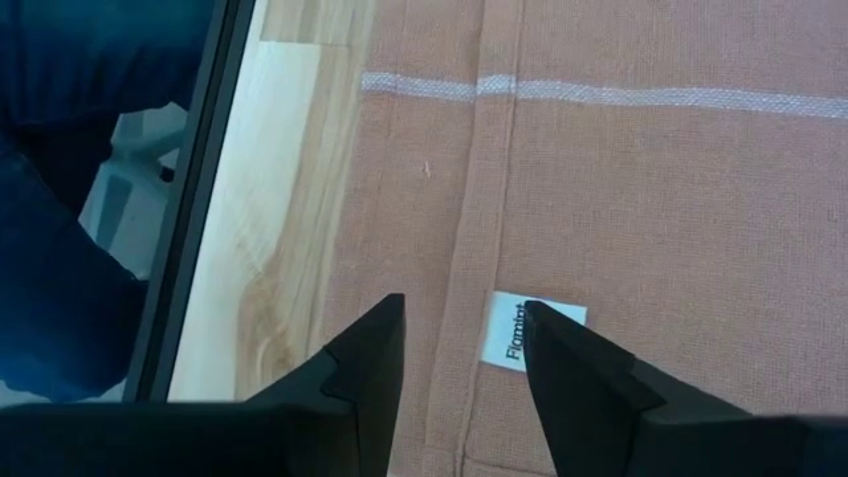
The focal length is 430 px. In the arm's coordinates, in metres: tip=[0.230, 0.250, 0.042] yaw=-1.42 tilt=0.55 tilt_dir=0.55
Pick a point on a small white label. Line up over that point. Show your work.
Small white label: at (502, 337)
Where the gripper would land: (483, 311)
Gap right in the image ≈ 0.007 m
Gap up in the image ≈ -0.009 m
Image right, in the arm's axes = (cos(yaw), sin(yaw)) = (cos(-1.42), sin(-1.42)) = (0.150, -0.989)
Image up, in the arm's axes = (-sin(yaw), cos(yaw)) = (0.989, 0.150)
Move = gap right × image right + gap up × image up = 0.007 × (0.150, -0.989) + (-0.009) × (0.989, 0.150) = (-0.008, -0.008) m
New position = tip + move = (0.230, 0.250) + (-0.008, -0.008) = (0.222, 0.242) m
Length of the move = √((-0.008)² + (-0.008)²) = 0.011 m
Lined up to begin with (within 0.02 m)? 0.011 < 0.02, so yes
